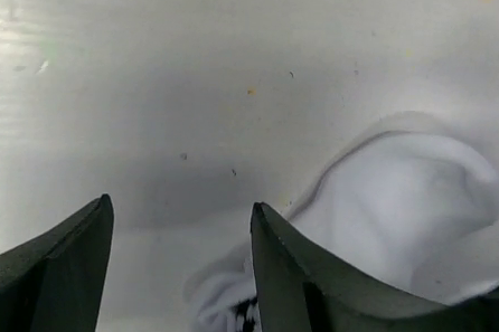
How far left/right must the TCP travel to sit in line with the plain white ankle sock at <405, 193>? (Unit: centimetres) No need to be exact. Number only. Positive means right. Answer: 12
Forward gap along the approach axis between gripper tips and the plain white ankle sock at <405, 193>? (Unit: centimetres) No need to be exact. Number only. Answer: 6
